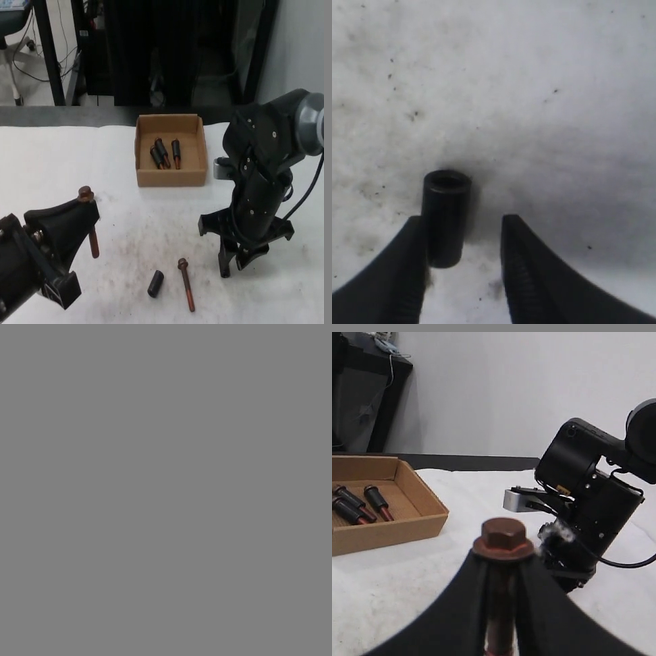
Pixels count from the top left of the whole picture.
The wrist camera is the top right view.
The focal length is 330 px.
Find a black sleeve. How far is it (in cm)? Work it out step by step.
Position in the image: (447, 219)
Endpoints: (441, 268), (448, 169)
Size in the image = sqrt((448 - 441)^2 + (268 - 169)^2) = 99 px
Real size ≈ 3.8 cm
Depth = focal length * real size / size in the image = 330 * 3.8 / 99 = 12.7 cm
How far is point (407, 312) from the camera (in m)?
0.081
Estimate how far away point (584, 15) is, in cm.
10.2
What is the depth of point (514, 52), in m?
0.109
